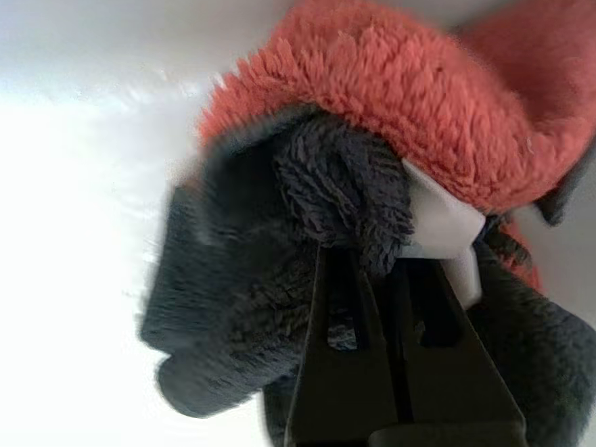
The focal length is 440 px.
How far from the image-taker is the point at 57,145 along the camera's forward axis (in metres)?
0.171

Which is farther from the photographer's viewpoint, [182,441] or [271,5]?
[182,441]

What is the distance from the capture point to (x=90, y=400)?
0.664 feet

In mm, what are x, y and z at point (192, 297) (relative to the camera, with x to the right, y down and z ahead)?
(-35, 25, 149)

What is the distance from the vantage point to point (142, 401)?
207 mm

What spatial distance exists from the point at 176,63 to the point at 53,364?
0.137m

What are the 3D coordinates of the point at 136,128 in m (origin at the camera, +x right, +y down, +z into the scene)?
(-0.061, -0.036, 0.173)

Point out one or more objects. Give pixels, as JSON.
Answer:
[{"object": "bunched towel", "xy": [284, 310]}]

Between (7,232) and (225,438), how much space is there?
0.433 ft

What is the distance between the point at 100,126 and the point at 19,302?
8.0cm

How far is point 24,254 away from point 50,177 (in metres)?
0.033

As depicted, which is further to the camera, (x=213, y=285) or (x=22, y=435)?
(x=22, y=435)

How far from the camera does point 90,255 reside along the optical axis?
18.5 centimetres

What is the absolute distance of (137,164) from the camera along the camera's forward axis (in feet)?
0.581

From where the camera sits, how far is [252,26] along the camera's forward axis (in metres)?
0.147

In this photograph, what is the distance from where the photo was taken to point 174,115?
0.171m

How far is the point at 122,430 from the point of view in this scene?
209 millimetres
